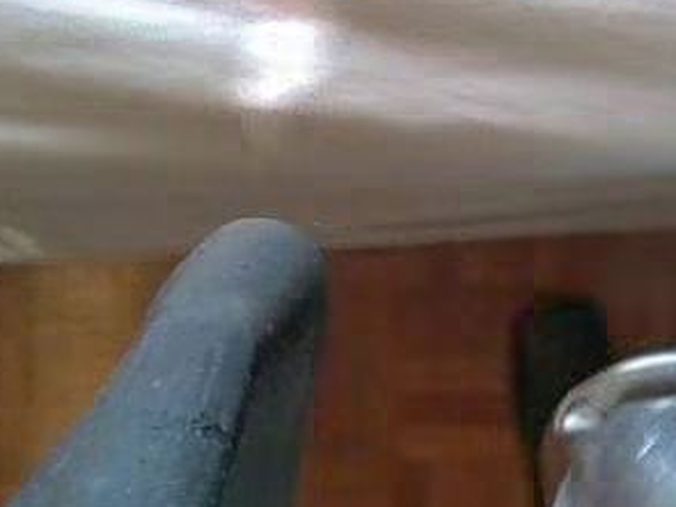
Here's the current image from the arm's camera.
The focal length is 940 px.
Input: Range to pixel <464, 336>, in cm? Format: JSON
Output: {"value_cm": 68.7}
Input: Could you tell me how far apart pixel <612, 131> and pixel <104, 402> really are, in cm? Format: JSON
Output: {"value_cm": 19.0}
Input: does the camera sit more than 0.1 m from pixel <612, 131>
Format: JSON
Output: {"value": true}
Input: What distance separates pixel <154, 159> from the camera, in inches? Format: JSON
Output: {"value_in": 10.5}
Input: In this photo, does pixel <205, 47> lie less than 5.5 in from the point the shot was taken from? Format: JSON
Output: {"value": false}
